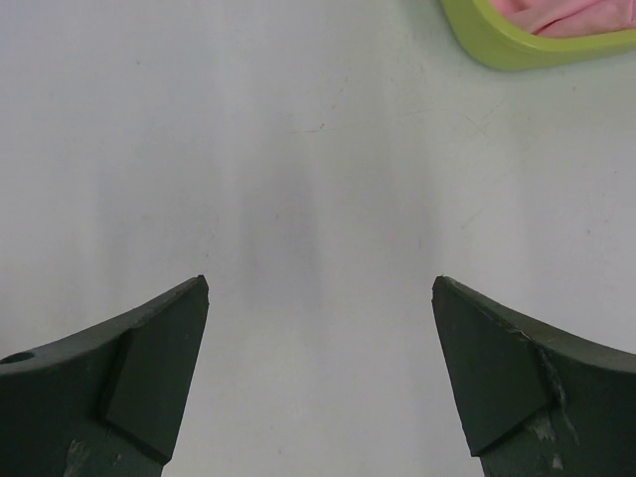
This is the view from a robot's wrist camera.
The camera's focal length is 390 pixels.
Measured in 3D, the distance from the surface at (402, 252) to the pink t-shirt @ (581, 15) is 0.20 meters.
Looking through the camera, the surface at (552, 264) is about 0.32 meters away.
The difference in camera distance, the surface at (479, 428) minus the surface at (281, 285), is -0.21 meters.
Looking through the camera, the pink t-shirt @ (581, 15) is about 0.25 meters away.
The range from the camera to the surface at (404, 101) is 0.33 meters.
